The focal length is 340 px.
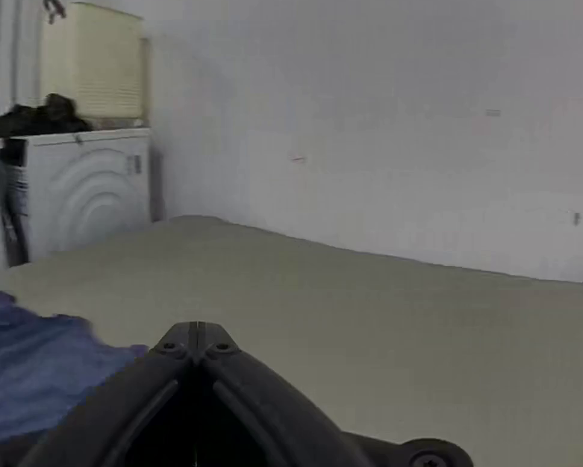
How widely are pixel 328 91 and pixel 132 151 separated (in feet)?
2.47

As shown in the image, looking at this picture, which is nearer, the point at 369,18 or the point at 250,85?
the point at 369,18

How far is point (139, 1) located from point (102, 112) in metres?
0.64

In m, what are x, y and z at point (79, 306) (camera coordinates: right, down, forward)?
(-0.423, 0.168, 0.605)

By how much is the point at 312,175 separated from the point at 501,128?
644 mm

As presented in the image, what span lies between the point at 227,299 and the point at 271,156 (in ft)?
2.07

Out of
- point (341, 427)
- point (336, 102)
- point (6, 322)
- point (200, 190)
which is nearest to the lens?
point (341, 427)

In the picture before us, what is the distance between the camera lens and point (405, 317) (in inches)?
28.48

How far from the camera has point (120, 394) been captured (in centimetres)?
6.8

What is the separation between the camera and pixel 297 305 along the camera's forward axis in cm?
74.6

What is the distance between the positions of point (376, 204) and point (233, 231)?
499 mm

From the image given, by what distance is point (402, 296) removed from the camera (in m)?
0.82

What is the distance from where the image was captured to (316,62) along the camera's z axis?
3.447 feet

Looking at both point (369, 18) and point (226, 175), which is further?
point (226, 175)

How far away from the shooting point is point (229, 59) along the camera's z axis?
1.15 meters

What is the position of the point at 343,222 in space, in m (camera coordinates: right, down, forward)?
(0.177, -0.035, 1.166)

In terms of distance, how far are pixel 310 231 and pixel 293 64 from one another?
1.915 ft

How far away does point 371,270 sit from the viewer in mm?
972

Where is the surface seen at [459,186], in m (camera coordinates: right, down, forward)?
(0.531, -0.123, 1.001)

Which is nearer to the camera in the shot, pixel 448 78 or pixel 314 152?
pixel 448 78

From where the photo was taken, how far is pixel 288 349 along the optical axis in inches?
23.23

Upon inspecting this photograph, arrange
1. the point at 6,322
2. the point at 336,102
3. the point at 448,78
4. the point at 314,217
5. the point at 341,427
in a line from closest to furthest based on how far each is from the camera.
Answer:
1. the point at 341,427
2. the point at 6,322
3. the point at 448,78
4. the point at 336,102
5. the point at 314,217

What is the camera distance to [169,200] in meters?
1.42
